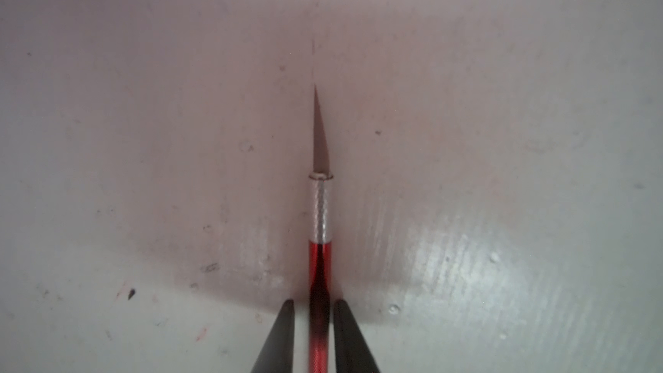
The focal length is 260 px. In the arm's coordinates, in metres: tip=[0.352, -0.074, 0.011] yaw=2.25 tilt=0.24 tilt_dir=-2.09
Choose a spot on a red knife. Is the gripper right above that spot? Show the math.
Red knife: pixel (319, 264)
Going straight down, the gripper lands at: (313, 316)
Offset right in the picture ~ 0.002 m
Offset up in the picture ~ 0.020 m
Picture right, in the arm's axes = (cos(yaw), sin(yaw)) = (cos(2.25), sin(2.25)) = (-0.628, 0.778)
Picture up, in the arm's axes = (-sin(yaw), cos(yaw)) = (-0.778, -0.628)
Move = offset right * picture right + offset up * picture up = 0.002 * (-0.628, 0.778) + 0.020 * (-0.778, -0.628) = (-0.017, -0.011) m
Target = tip + move = (0.352, -0.074) + (-0.017, -0.011) = (0.335, -0.085) m
Length of the move = sqrt((-0.017)**2 + (-0.011)**2) = 0.02025 m
Lined up (within 0.02 m)? 0.02025 >= 0.02, so no
